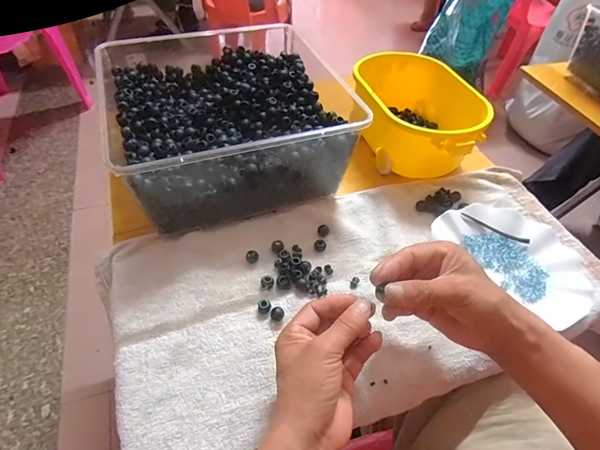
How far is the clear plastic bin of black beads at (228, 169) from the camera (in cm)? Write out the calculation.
Opposite edges: (99, 114), (373, 114)
Physical span across the line of sight ~ 39.3 cm
Span in the image = 373 - 99 = 274 px
Focal length ~ 380 px
Depth = focal length * physical span / span in the image = 380 * 39.3 / 274 = 54.5 cm
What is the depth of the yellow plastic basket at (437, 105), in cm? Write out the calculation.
Opposite edges: (367, 105), (493, 106)
Physical span across the line of sight ~ 20.1 cm
Span in the image = sqrt((493 - 367)**2 + (106 - 105)**2) = 126 px
Depth = focal length * physical span / span in the image = 380 * 20.1 / 126 = 60.6 cm
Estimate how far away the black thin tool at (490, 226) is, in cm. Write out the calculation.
Opposite edges: (461, 215), (529, 243)
Physical span across the line of sight ~ 9.9 cm
Span in the image = sqrt((529 - 461)**2 + (243 - 215)**2) = 74 px
Depth = focal length * physical span / span in the image = 380 * 9.9 / 74 = 50.8 cm
